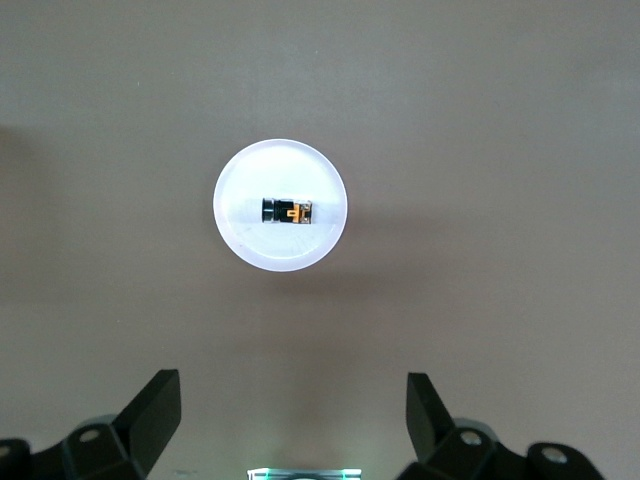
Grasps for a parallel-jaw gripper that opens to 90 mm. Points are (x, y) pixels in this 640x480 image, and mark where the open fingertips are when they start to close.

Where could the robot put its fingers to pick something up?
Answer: [[320, 232], [340, 245]]

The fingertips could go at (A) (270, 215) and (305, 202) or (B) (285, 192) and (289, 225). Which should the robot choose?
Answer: B

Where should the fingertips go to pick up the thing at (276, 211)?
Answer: [[287, 227], [288, 192]]

